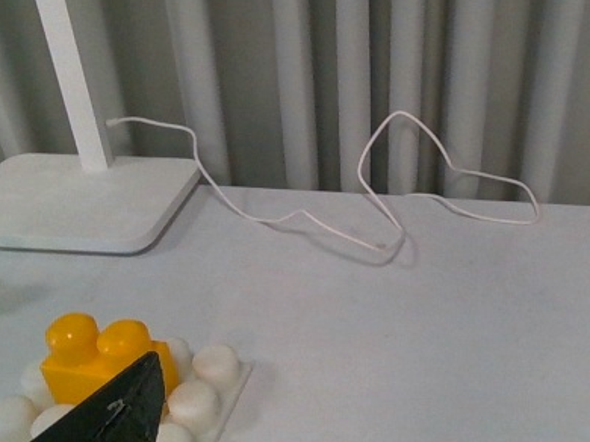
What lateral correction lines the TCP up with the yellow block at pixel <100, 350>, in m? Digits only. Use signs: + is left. 0.135
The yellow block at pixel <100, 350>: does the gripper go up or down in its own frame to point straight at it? down
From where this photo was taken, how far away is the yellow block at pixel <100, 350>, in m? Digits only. 0.307
